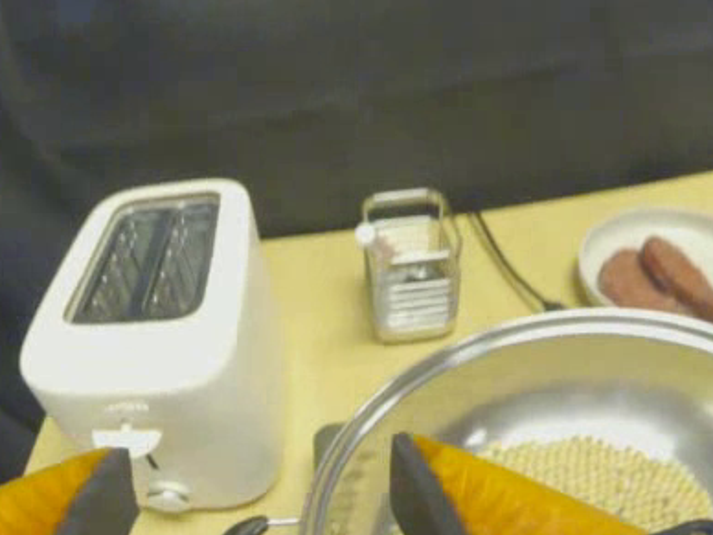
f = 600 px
Need the camera-distance difference: the spot at pixel (195, 157) minus the spot at pixel (421, 466).
=> Approx. 461 mm.
How much distance separates the camera from the steel pot seen at (708, 414)?
=> Approx. 298 mm.
Estimate the real-world distance between the steel pot seen at (708, 414) and the spot at pixel (282, 87).
=> Approx. 492 mm.
What's the difference between how far the spot at pixel (282, 87) is and how far the white toaster seen at (168, 350) is from the camera?
=> Approx. 278 mm.
